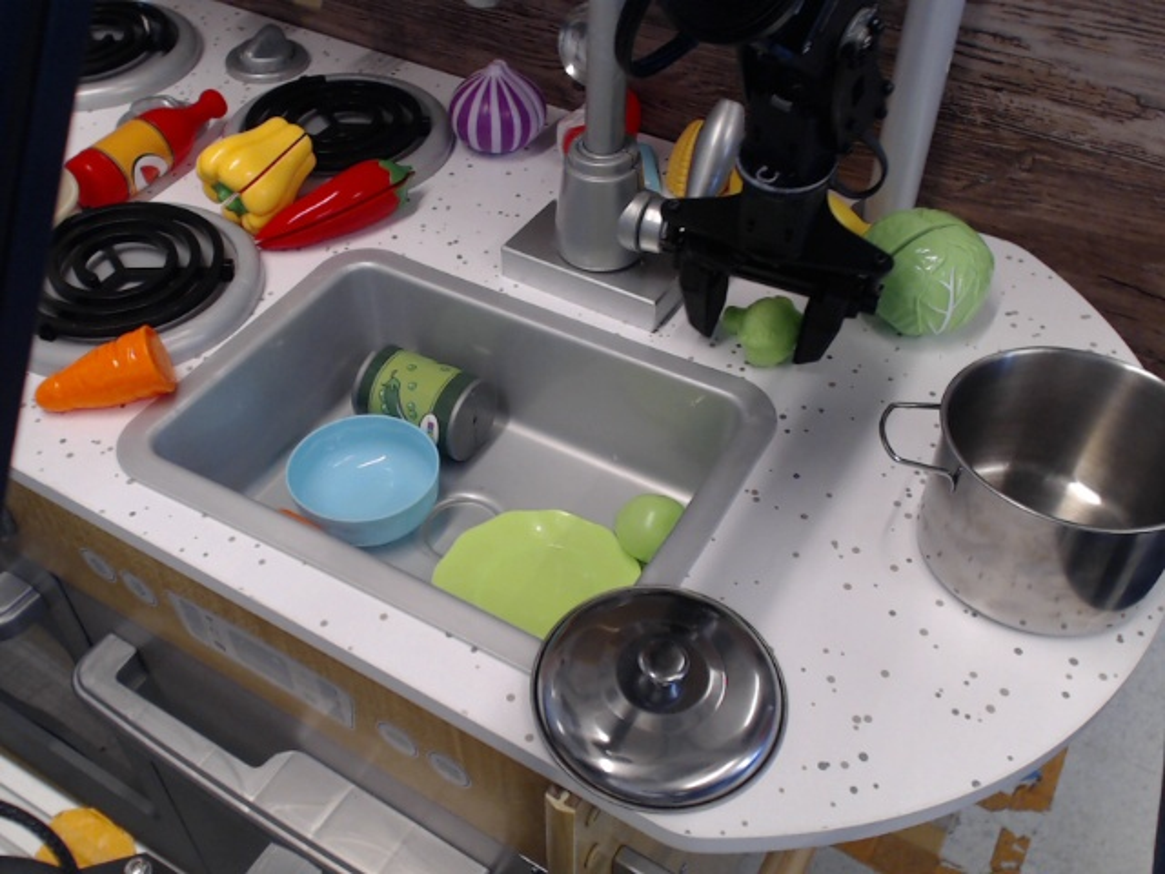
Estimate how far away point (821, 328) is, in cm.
49.3
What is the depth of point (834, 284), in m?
0.480
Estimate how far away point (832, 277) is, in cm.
47.9
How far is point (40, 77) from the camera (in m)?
0.145
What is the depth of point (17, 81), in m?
0.142
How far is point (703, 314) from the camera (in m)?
0.519
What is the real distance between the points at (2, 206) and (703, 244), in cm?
37.4
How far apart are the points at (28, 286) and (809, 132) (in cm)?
31.6
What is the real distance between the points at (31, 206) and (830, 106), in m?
0.320
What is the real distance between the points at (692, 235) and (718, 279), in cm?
3.3
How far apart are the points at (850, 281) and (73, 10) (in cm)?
37.9
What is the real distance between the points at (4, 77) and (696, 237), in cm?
37.6
